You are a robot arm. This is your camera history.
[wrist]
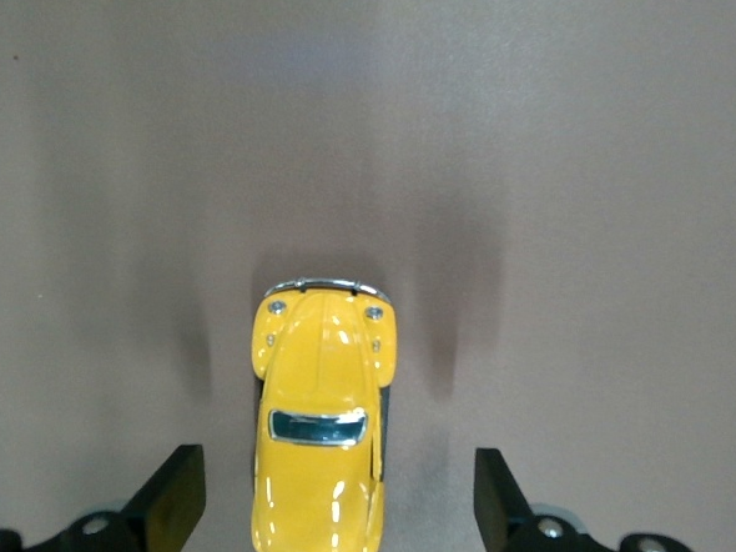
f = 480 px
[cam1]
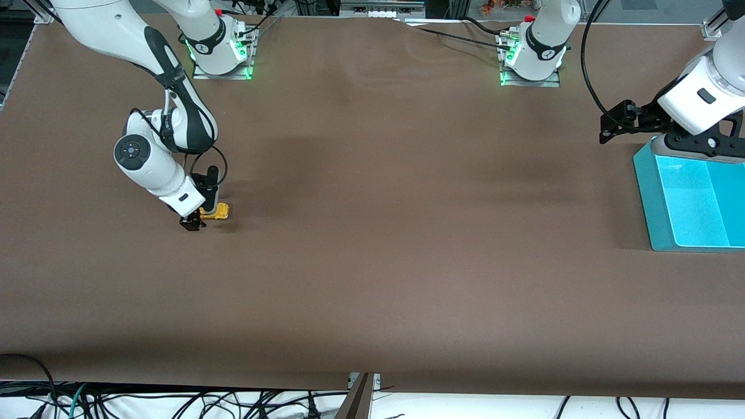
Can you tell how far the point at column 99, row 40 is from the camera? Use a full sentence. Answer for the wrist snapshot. The z-distance from the camera to the point at column 99, row 40 is 15.5 cm.
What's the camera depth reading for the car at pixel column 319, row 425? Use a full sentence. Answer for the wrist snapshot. The car at pixel column 319, row 425 sits 13.8 cm from the camera.
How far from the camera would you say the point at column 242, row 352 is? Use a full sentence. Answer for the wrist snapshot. The point at column 242, row 352 lies at roughly 17.0 cm from the camera.
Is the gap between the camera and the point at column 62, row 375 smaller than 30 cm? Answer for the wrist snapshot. yep
